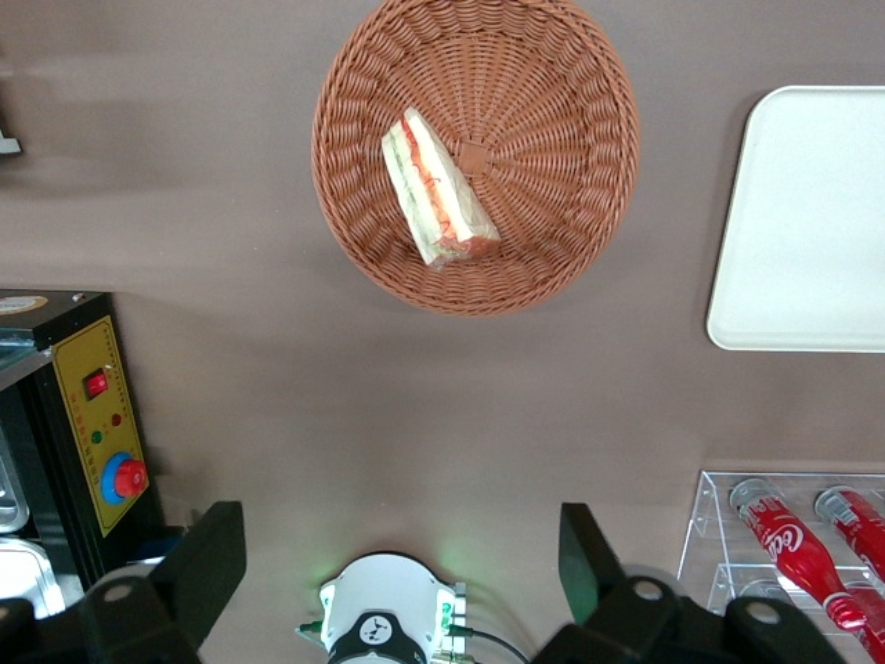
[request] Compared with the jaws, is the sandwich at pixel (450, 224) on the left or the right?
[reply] right
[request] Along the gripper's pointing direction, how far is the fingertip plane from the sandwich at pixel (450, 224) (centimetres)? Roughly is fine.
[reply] around 30 centimetres
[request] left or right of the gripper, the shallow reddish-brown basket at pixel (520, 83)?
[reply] right
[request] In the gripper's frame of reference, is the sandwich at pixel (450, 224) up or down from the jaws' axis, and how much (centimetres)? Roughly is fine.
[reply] up by 10 centimetres
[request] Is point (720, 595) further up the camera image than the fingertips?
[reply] no
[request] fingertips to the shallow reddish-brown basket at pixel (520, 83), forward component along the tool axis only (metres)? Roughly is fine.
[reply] around 0.37 metres
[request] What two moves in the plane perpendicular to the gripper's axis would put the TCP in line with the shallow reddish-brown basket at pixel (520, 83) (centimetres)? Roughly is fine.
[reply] right by 8 centimetres; up by 23 centimetres
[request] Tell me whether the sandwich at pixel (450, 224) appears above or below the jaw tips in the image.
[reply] above
